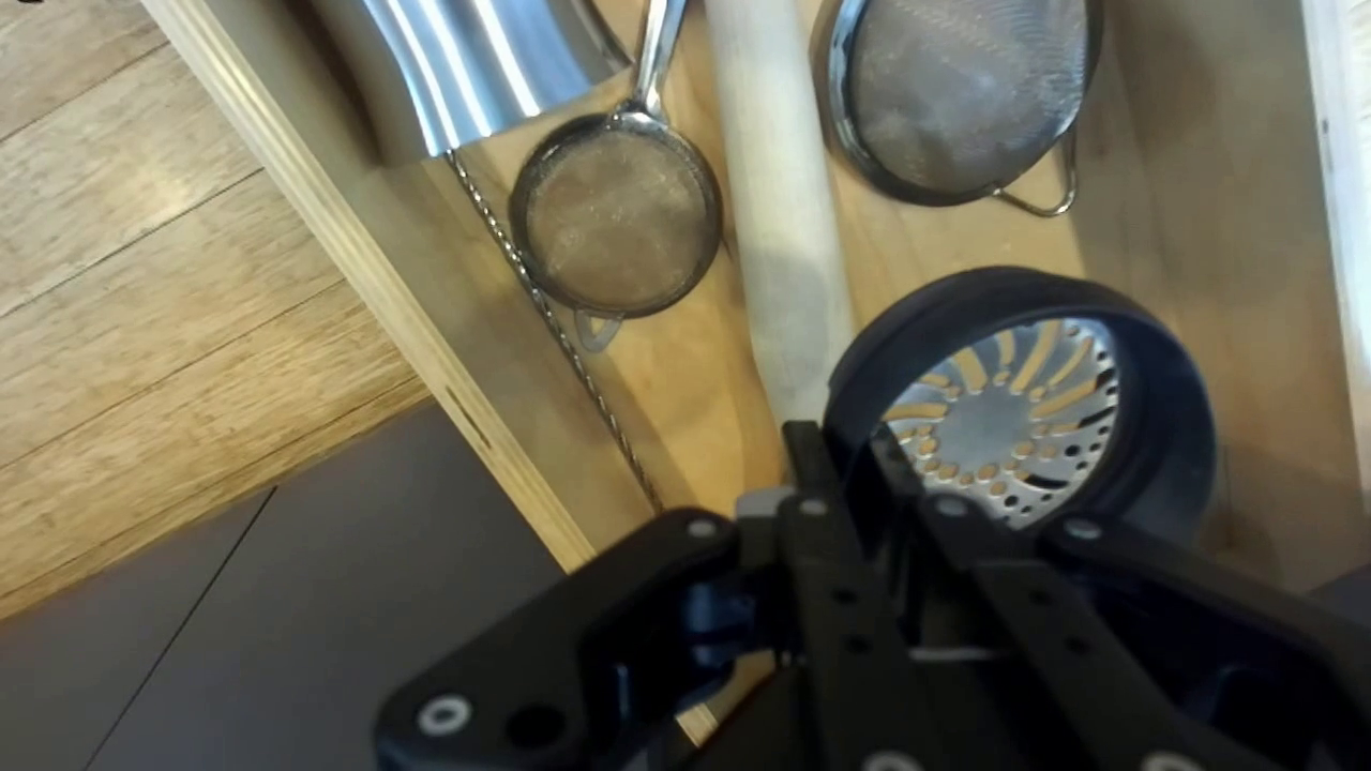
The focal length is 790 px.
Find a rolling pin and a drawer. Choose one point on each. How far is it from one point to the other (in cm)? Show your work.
Rolling pin: at (797, 298), depth ~ 27.3 cm
Drawer: at (1221, 140), depth ~ 26.2 cm
Offset in the image plane ~ 14.9 cm
Depth offset = 27.3 - 26.2 = 1.1 cm
Straight-line distance = sqrt(offset in the image plane**2 + depth offset**2) = sqrt(14.9**2 + 1.1**2) = 14.9 cm
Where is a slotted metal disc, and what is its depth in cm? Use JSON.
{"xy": [1002, 421], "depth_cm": 17.9}
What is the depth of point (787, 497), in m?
0.131
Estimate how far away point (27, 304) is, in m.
0.861
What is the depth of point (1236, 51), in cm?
23.8
